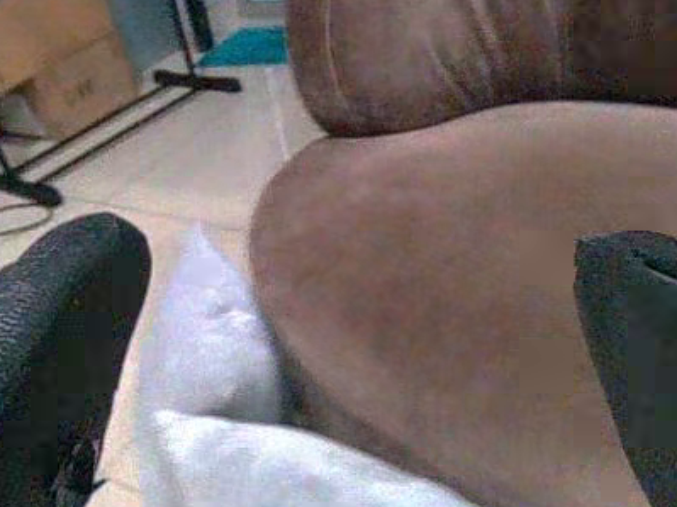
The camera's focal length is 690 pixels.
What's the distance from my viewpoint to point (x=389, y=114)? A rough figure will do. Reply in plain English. It's about 78cm away.
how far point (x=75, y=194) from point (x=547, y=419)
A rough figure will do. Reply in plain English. Roughly 141cm in a straight line.
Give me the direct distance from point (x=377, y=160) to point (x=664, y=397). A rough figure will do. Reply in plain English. Best guess: 65cm.
